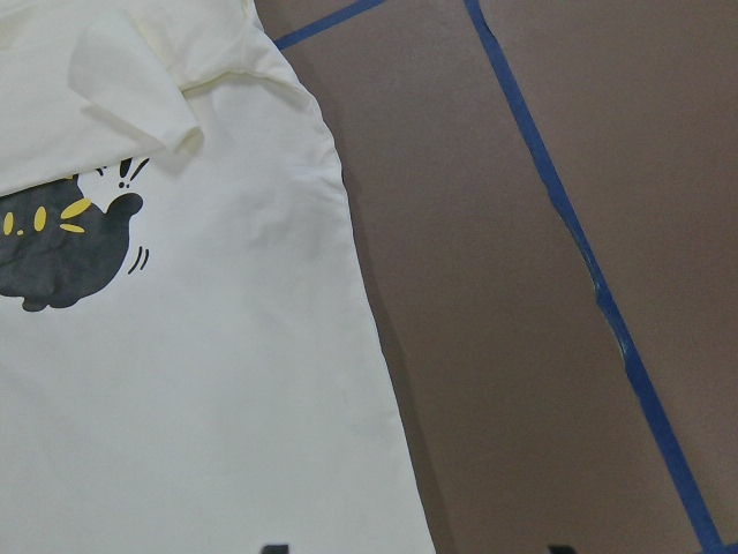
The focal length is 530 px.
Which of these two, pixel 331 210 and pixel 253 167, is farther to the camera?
pixel 253 167

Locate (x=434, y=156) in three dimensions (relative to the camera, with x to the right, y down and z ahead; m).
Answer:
(0.042, -0.077, 0.347)

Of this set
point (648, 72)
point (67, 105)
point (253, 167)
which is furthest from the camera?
point (67, 105)

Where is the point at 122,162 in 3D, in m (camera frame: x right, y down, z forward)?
(-0.188, -0.086, 0.405)

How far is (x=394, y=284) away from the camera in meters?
0.336

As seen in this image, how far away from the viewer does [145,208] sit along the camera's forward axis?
1.285 ft

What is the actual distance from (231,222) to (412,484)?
0.209 metres

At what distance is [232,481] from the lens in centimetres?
33.2

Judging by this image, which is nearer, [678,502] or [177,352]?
[678,502]

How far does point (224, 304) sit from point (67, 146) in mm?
195

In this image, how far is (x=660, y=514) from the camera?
0.902 feet

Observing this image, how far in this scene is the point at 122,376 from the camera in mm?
367

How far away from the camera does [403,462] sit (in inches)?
12.19

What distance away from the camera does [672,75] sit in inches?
12.67

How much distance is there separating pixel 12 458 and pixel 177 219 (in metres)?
0.201

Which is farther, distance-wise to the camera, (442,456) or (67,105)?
(67,105)

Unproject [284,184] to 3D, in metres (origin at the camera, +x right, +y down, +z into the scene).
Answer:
(-0.060, -0.063, 0.368)

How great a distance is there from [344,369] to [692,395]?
19.3 cm

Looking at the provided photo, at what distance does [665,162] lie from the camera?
31.2cm

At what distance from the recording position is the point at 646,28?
0.332m

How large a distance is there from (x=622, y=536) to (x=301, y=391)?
7.63 inches

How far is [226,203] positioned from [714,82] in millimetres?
318

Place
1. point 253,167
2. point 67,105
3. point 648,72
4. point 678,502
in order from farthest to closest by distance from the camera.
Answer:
1. point 67,105
2. point 253,167
3. point 648,72
4. point 678,502
